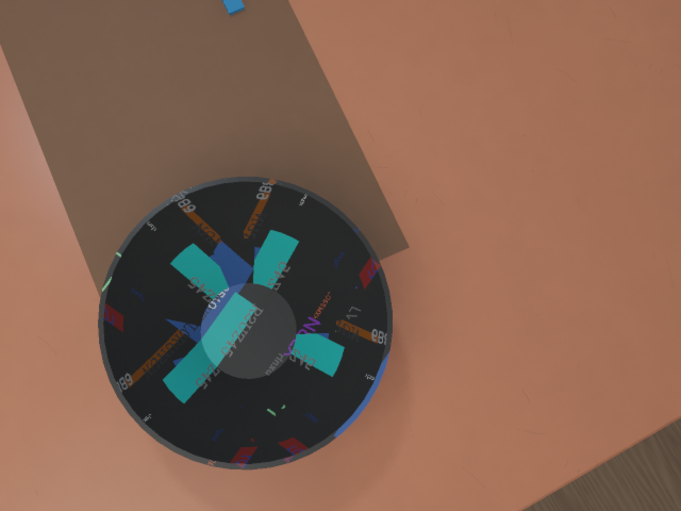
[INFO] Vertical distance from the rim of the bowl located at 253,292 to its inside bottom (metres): 0.07
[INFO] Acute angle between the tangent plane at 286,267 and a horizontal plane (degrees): 49
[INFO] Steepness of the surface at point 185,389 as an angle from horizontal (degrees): 50
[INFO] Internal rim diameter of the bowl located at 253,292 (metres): 0.18
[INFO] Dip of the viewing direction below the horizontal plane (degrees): 76
